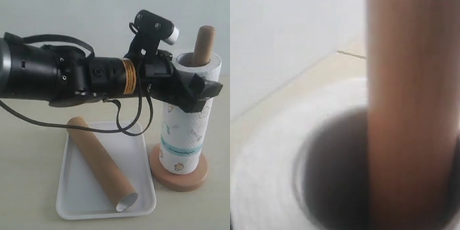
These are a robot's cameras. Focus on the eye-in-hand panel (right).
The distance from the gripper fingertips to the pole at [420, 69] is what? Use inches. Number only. 2.7
